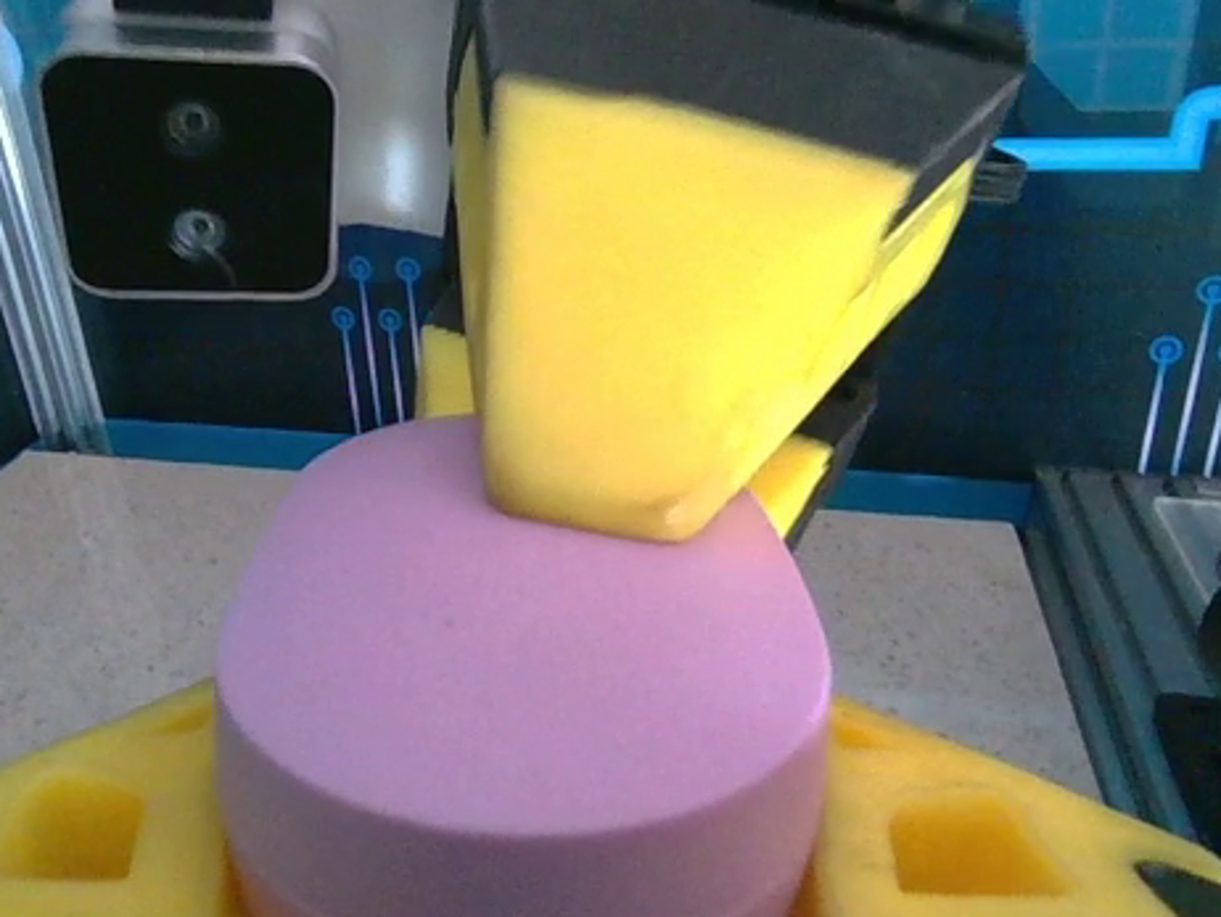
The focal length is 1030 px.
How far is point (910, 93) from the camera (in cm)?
8.8
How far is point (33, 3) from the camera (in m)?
0.710
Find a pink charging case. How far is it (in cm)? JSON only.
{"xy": [521, 751], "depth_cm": 5.2}
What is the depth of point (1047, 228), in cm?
59.6
